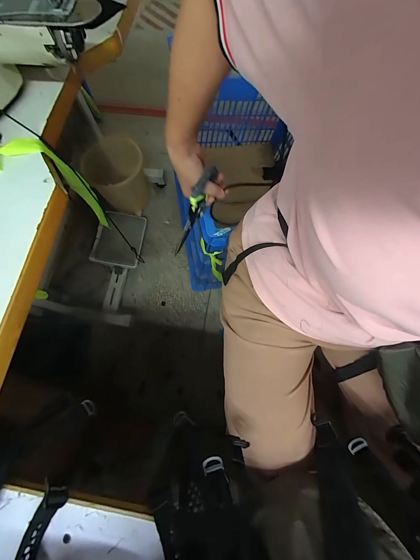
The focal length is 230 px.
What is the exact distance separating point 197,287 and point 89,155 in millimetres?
784

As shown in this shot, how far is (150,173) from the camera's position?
1192mm

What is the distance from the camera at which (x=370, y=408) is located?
1.498 ft

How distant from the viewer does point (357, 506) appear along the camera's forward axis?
10.85 inches

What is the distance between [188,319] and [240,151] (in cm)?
96.6

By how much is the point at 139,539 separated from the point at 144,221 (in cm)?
109.7

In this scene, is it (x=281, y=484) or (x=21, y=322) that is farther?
(x=21, y=322)

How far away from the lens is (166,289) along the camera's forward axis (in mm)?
1125

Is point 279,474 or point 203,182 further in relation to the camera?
point 203,182

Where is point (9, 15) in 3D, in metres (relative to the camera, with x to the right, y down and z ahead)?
(-0.277, -0.365, 0.300)

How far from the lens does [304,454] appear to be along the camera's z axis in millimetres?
325

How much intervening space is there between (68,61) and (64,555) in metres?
0.655

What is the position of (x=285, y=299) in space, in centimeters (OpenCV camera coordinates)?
(11.2, 2.8, 35.9)

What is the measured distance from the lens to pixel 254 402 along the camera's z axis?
35.3cm

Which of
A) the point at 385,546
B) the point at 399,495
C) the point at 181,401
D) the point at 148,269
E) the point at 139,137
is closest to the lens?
the point at 385,546

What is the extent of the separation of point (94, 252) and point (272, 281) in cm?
90.2

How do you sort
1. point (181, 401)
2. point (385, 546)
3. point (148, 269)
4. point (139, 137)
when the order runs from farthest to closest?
point (139, 137) > point (148, 269) > point (181, 401) > point (385, 546)

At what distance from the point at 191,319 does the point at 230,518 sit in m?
0.859

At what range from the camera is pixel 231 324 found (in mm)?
412

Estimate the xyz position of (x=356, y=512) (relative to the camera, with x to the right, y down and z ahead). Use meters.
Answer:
(0.158, 0.252, 0.270)

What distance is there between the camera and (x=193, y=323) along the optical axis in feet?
3.654

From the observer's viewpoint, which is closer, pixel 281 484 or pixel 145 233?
pixel 281 484

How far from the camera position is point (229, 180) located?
1.349 metres
